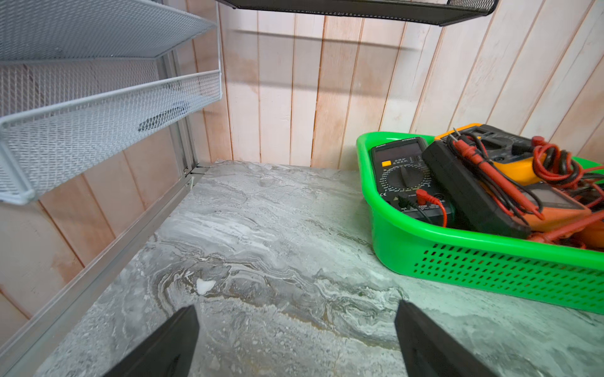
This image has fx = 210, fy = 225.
**In the gripper frame, how far must I translate up or down so I'm aligned with the orange-cased multimeter at 508,148?**
Up by 0.020 metres

**What's the depth to the basket at 514,275?**
0.212 metres

**Based on this wrist cam shot, is the orange-cased multimeter at 508,148 left of where the TCP is now? Write 1 for yes and 0 for no.**
0

**How much more must the gripper move forward for its fingers to be level with the orange-cased multimeter at 508,148?**
0.182 metres

**how far is the basket at 514,275 off the gripper centerline, left or right?**
Right by 0.220 metres

